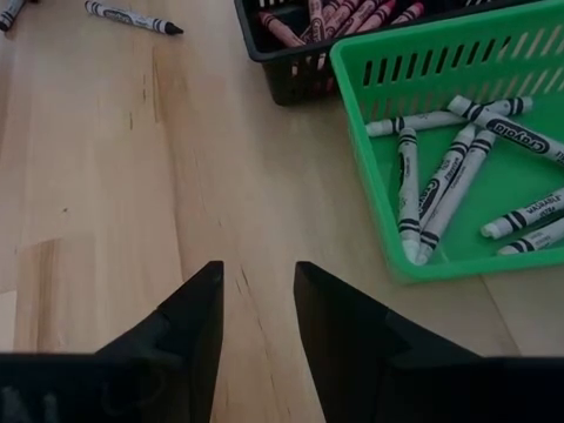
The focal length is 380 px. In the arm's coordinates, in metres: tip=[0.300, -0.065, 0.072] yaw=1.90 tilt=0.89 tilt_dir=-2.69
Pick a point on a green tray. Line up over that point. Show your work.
Green tray: at (522, 51)
Going straight down, the gripper lands at: (276, 339)
Error right in the image: about 0.127 m
Error up in the image: about 0.119 m
Image right, in the arm's axes = (cos(yaw), sin(yaw)) = (cos(1.90), sin(1.90)) = (-0.323, 0.946)
Image up, in the arm's axes = (-sin(yaw), cos(yaw)) = (-0.946, -0.323)
Move = error right * image right + error up * image up = 0.127 * (-0.323, 0.946) + 0.119 * (-0.946, -0.323) = (-0.154, 0.082) m
New position = tip + move = (0.300, -0.065) + (-0.154, 0.082) = (0.146, 0.017) m
Distance to move = sqrt((-0.154)^2 + 0.082^2) = 0.174 m
Lined up before moving (within 0.02 m)? 0.174 >= 0.02, so no
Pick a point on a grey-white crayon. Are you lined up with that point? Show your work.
Grey-white crayon: at (550, 148)
Going straight down, the gripper lands at: (276, 339)
Error right in the image: about 0.138 m
Error up in the image: about 0.081 m
Image right, in the arm's axes = (cos(yaw), sin(yaw)) = (cos(1.90), sin(1.90)) = (-0.323, 0.946)
Image up, in the arm's axes = (-sin(yaw), cos(yaw)) = (-0.946, -0.323)
Move = error right * image right + error up * image up = 0.138 * (-0.323, 0.946) + 0.081 * (-0.946, -0.323) = (-0.121, 0.104) m
New position = tip + move = (0.300, -0.065) + (-0.121, 0.104) = (0.179, 0.039) m
Distance to move = sqrt((-0.121)^2 + 0.104^2) = 0.160 m
Lined up (within 0.02 m)? 0.160 >= 0.02, so no
